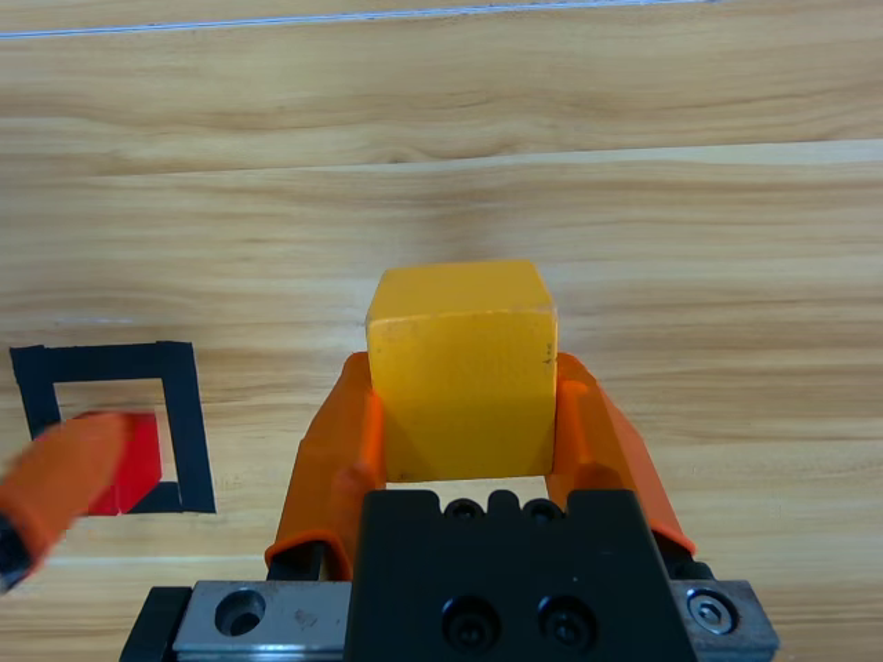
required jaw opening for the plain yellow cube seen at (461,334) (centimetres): 4.0
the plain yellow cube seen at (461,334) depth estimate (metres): 0.115
